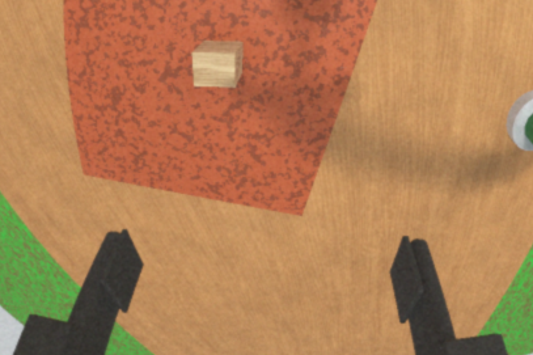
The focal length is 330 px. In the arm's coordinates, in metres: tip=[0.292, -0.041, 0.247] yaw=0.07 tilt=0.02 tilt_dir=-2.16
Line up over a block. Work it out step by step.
Block: pixel (218, 63)
Spot straight below the gripper: (291, 32)
Offset right in the picture: about -0.073 m
Offset up in the picture: about -0.021 m
Picture right, in the arm's axes = (cos(yaw), sin(yaw)) = (cos(0.07), sin(0.07)) = (0.998, 0.070)
Picture up, in the arm's axes = (-sin(yaw), cos(yaw)) = (-0.070, 0.998)
Move = offset right * picture right + offset up * picture up = -0.073 * (0.998, 0.070) + (-0.021) * (-0.070, 0.998) = (-0.071, -0.026) m
New position = tip + move = (0.292, -0.041) + (-0.071, -0.026) = (0.221, -0.067) m
Length of the move = sqrt((-0.071)^2 + (-0.026)^2) = 0.076 m
Lined up already (within 0.02 m)? 0.076 >= 0.02, so no
